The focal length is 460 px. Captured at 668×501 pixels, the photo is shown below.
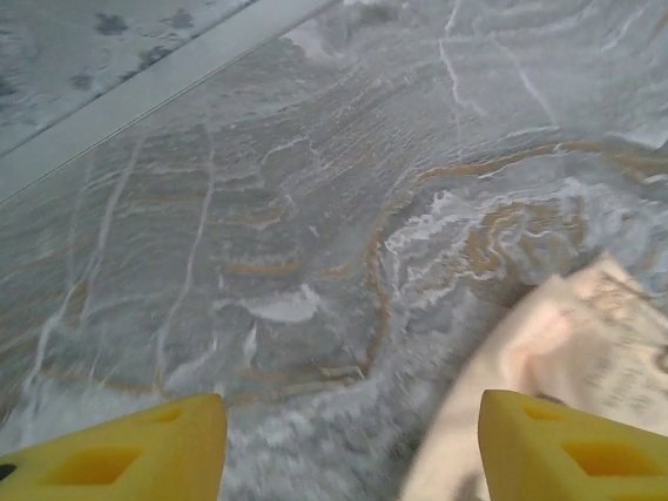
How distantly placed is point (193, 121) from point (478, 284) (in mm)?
135

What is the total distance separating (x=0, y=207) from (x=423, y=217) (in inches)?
7.12

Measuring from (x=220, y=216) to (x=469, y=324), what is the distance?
108mm

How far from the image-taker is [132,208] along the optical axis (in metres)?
0.194

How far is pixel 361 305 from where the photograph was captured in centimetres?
18.0

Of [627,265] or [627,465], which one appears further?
[627,265]

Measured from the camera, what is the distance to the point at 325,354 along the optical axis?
17.9 cm

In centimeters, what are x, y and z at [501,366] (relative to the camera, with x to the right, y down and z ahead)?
(6.3, 4.4, 17.1)

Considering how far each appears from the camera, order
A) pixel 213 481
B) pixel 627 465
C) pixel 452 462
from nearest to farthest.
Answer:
pixel 627 465 → pixel 213 481 → pixel 452 462

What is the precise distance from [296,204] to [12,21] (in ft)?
0.398

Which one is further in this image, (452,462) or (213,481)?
(452,462)

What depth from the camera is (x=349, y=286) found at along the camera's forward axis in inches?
7.13

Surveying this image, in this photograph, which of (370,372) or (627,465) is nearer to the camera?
(627,465)

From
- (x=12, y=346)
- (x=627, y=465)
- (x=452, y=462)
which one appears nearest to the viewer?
(x=627, y=465)

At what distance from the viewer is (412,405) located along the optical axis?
0.173 meters

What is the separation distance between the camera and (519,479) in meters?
0.072

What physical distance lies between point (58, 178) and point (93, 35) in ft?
0.202

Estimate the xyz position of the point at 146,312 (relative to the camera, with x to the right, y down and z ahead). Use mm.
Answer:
(-76, 25, 188)

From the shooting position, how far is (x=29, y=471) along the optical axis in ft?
0.210

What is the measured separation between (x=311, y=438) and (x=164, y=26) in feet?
0.602

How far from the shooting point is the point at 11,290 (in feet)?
0.640

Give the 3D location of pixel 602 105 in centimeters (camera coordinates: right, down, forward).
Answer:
(10.8, -5.8, 18.0)

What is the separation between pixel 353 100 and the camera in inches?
7.49
